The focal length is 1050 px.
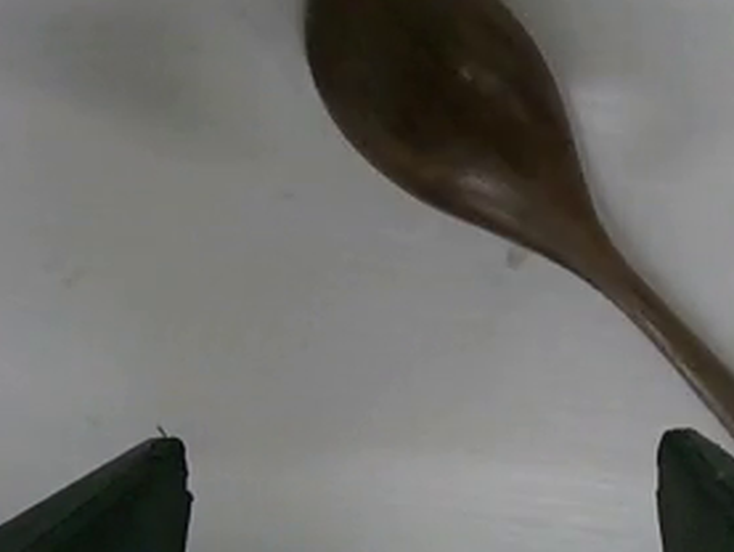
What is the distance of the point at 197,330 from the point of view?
211 millimetres

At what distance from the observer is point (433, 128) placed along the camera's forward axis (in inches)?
6.64

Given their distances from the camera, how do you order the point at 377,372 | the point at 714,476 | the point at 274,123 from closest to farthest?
1. the point at 714,476
2. the point at 274,123
3. the point at 377,372

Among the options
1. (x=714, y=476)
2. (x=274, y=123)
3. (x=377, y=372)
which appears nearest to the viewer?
(x=714, y=476)

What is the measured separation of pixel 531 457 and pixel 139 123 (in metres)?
0.105

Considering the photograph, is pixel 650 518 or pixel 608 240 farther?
pixel 650 518

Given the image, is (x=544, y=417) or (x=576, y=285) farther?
(x=544, y=417)

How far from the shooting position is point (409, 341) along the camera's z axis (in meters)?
0.206

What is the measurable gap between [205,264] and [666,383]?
0.093 metres

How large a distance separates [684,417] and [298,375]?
0.080 metres

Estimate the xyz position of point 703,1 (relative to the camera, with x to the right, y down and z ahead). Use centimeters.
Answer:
(5.2, -4.2, 15.9)

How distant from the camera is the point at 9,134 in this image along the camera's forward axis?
18.9cm

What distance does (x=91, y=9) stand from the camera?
0.566 feet

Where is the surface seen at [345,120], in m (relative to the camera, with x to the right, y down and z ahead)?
(-0.003, -0.025, 0.173)

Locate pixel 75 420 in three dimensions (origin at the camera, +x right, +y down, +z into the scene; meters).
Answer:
(-0.062, 0.031, 0.230)

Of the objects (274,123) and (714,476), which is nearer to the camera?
(714,476)

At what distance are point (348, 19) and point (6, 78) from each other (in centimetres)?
6.2

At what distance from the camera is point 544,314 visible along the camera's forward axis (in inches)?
7.78

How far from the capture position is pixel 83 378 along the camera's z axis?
0.728 feet

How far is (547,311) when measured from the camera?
198mm

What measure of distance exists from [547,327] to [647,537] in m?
0.066

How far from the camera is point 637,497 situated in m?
0.225

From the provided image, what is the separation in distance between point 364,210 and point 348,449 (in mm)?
61
